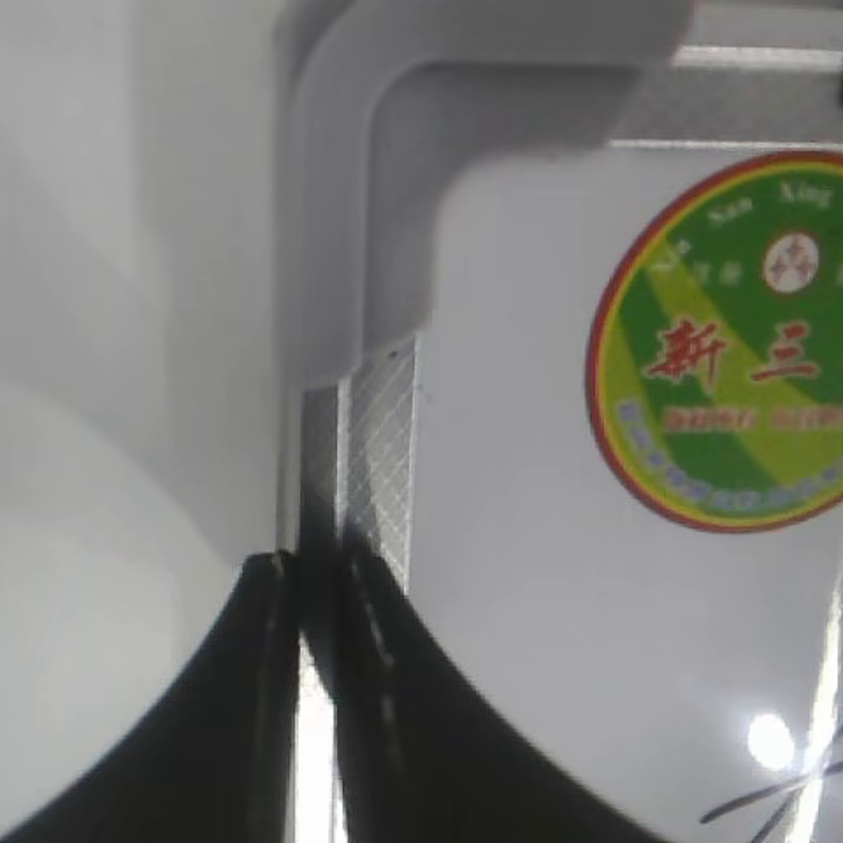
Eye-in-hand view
Operator: how much do we shift the wrist sideways to center the fingers on the round green sticker
Give it in m. Reply in plain English.
Robot: The left/right displacement of the round green sticker relative to the tool tip is 0.057 m to the right.
Operator: Robot, how far forward along the gripper's axis is the round green sticker from your fingertips, in m? Reply in plain English.
Robot: Measured along the approach axis, the fingertips are short of the round green sticker by 0.017 m.
